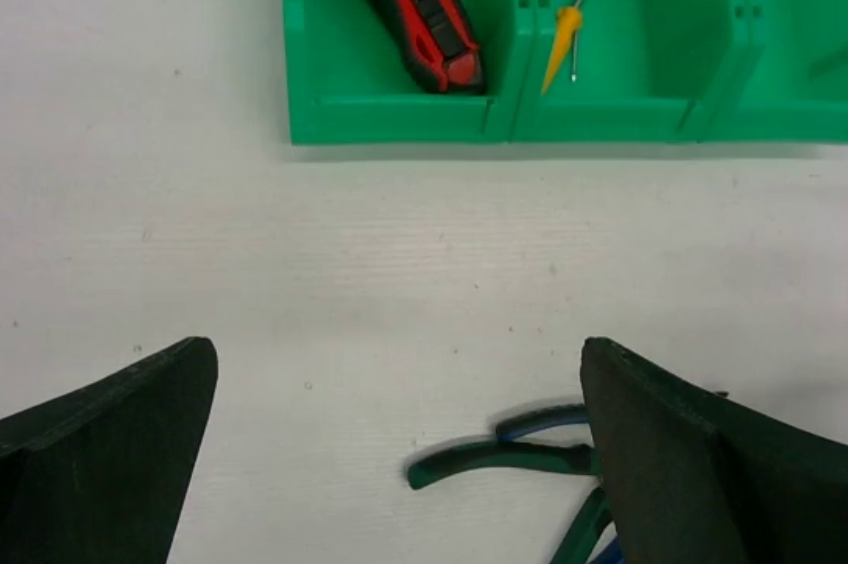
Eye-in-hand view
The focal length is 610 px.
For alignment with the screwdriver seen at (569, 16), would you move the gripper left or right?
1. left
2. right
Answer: 2
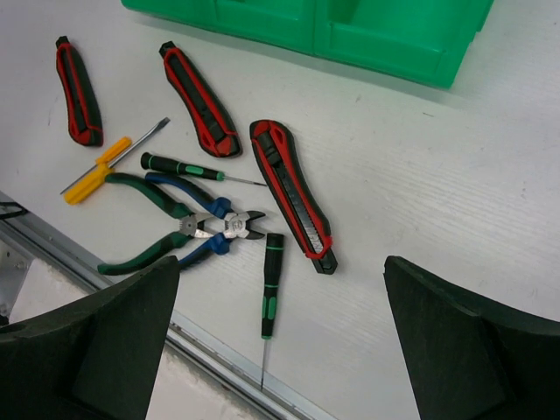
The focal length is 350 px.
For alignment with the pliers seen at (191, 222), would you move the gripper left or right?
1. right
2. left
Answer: 2
